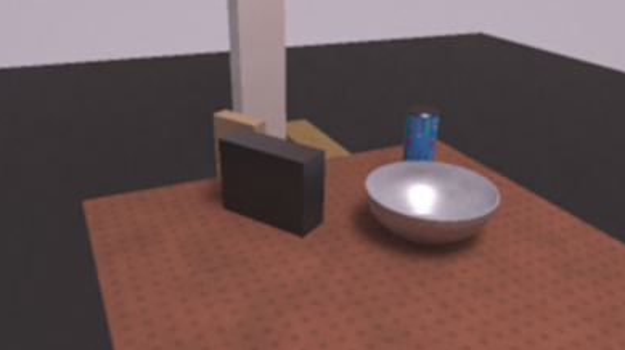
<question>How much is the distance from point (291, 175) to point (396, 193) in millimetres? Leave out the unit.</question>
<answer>195</answer>
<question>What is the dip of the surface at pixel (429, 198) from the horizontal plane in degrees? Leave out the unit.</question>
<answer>40</answer>
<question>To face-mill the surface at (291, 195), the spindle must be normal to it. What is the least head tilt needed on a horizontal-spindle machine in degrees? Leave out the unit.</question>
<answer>0</answer>
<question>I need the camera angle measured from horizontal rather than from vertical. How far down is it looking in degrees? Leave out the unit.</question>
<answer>25</answer>
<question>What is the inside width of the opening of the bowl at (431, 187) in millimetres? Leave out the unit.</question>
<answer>187</answer>
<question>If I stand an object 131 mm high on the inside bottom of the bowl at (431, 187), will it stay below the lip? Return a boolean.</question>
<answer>false</answer>
